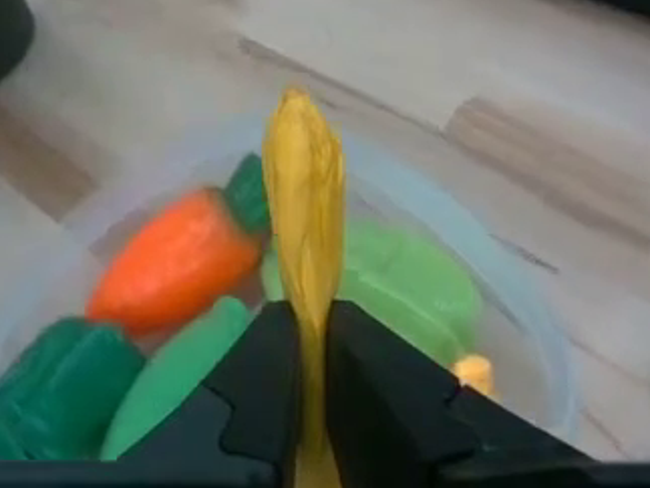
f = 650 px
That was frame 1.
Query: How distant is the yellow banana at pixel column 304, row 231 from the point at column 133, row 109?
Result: ~9.3 inches
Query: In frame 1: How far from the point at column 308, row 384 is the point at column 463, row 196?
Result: I get 7.2 inches.
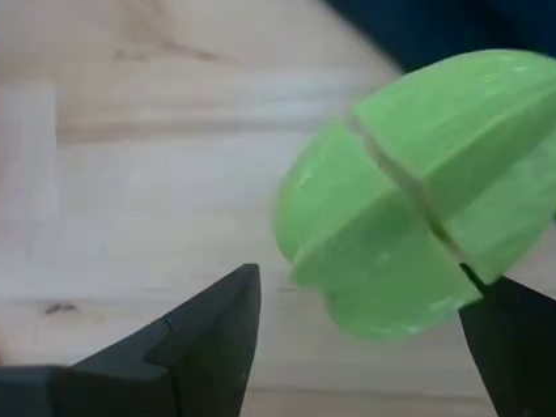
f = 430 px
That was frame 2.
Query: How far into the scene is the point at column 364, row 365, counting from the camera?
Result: I'd say 4.9 inches.
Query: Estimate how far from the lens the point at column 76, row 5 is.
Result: That's 5.6 inches.
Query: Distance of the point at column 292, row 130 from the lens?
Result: About 5.0 inches.
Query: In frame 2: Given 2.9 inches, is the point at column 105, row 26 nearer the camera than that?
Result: no
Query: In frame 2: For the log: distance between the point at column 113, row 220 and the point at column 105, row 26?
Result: They're about 2.4 inches apart.
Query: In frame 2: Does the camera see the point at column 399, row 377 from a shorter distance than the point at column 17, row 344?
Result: yes
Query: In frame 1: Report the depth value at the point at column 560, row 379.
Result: 9.2 inches or so.
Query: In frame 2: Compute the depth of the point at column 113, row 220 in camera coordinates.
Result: Roughly 5.5 inches from the viewpoint.
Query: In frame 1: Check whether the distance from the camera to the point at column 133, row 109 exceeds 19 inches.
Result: no
